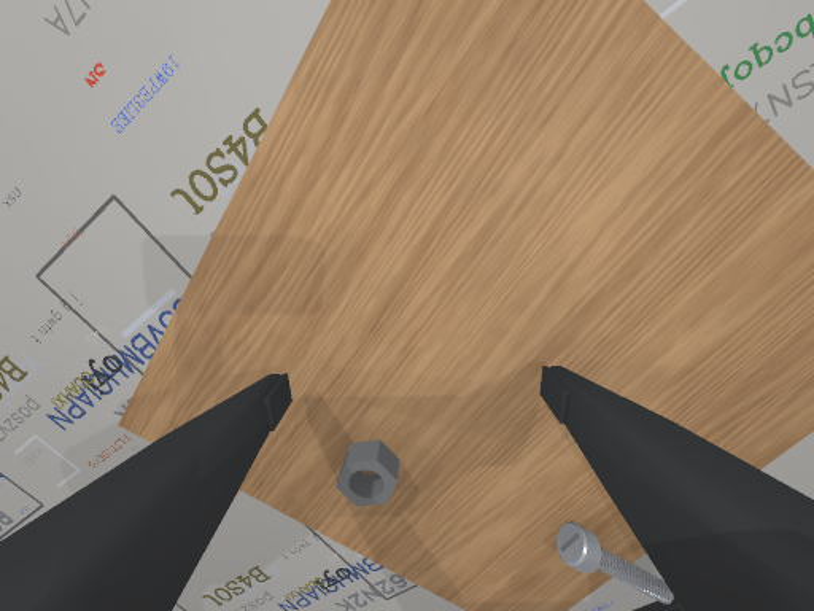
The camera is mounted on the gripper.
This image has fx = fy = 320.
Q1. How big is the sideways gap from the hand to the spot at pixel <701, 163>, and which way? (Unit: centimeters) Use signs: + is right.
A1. +10.4

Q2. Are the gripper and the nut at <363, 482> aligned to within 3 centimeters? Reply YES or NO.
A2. NO

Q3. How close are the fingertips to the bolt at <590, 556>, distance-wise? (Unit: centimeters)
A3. 12.1

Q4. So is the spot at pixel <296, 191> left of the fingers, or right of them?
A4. left

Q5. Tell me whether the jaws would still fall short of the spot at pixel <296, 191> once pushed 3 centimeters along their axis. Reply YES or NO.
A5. NO

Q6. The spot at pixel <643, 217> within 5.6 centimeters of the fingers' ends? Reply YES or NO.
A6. NO

